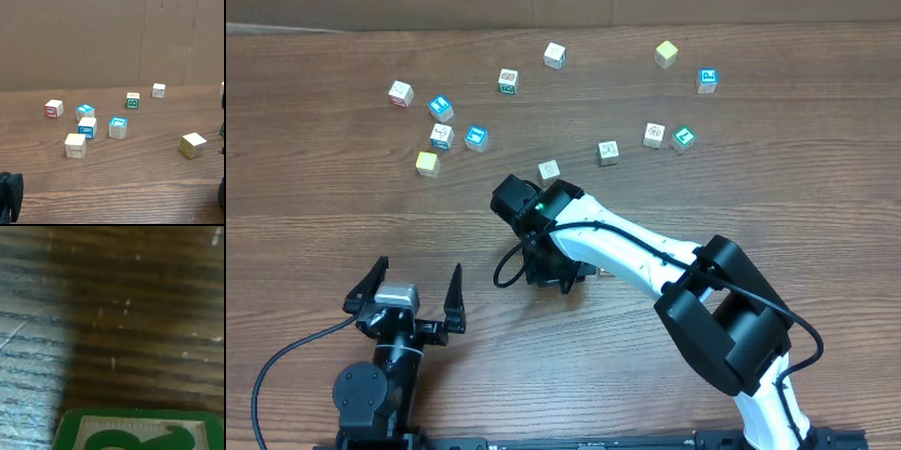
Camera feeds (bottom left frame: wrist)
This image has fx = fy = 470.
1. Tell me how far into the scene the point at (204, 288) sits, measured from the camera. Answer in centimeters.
8.5
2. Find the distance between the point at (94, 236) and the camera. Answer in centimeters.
8.3
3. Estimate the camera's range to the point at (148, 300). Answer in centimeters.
8.7
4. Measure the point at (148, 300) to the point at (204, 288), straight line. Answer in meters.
0.011
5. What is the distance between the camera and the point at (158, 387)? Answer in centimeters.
9.5
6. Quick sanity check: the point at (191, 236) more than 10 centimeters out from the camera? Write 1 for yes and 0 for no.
0
